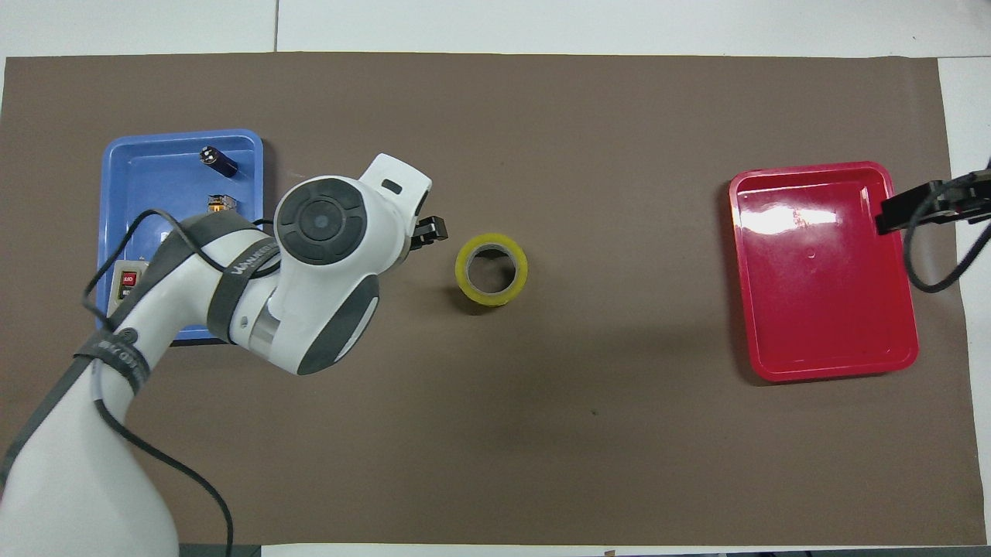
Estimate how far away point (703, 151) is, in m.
0.879
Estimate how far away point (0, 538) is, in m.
0.309
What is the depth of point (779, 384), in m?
0.831
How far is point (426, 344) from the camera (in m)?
0.847
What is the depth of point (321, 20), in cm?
91.2
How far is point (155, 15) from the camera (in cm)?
91.7
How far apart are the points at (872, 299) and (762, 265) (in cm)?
18.1
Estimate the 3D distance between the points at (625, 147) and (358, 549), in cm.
76.7
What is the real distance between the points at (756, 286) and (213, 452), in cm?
88.6
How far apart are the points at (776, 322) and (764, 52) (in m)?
0.457
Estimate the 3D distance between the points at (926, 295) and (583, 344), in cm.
54.5
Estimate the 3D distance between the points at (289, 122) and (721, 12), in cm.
75.9
